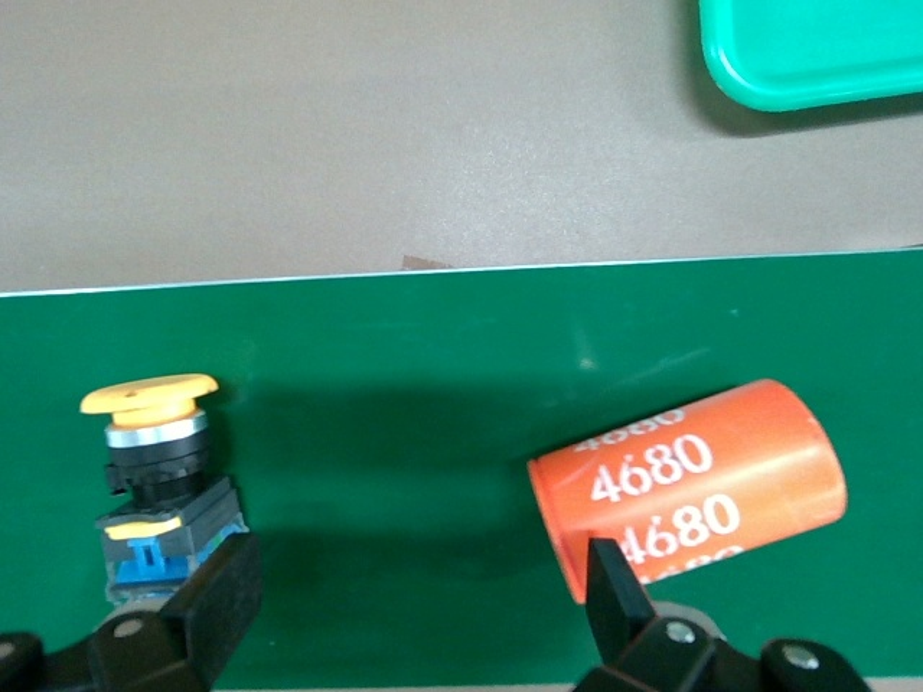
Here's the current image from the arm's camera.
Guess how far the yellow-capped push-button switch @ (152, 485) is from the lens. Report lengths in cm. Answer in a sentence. The camera is separated from the yellow-capped push-button switch @ (152, 485) by 17.3 cm.
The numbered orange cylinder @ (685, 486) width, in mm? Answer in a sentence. Width-wise, the numbered orange cylinder @ (685, 486) comes in at 46 mm.
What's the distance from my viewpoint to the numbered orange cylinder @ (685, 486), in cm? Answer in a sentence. In this image, the depth of the numbered orange cylinder @ (685, 486) is roughly 16.2 cm.
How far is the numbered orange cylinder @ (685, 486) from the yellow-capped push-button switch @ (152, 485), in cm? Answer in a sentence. The 3D distance between the numbered orange cylinder @ (685, 486) and the yellow-capped push-button switch @ (152, 485) comes to 16.2 cm.
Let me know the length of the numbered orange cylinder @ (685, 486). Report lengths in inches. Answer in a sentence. In real life, the numbered orange cylinder @ (685, 486) is about 3.4 in long.
